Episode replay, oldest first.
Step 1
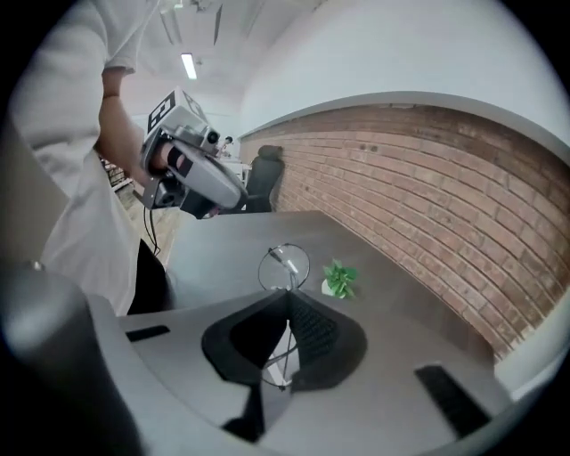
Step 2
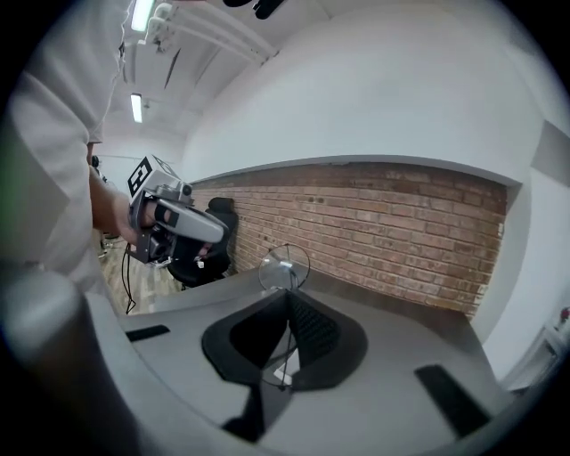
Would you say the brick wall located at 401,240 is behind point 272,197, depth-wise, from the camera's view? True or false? False.
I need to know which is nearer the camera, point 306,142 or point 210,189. Point 306,142.
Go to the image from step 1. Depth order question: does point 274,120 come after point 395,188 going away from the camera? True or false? True.
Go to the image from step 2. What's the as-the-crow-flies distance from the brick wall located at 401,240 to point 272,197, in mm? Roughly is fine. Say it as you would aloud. Nine hundred sixteen millimetres.
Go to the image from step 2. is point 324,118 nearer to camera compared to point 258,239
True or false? True.
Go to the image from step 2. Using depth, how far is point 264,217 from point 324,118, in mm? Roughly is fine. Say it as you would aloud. Eight hundred fifty-one millimetres.
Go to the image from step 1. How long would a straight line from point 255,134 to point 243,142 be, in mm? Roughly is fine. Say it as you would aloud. One thousand three hundred five millimetres.
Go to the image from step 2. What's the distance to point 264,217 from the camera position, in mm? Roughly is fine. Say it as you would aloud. One thousand one hundred forty-two millimetres.
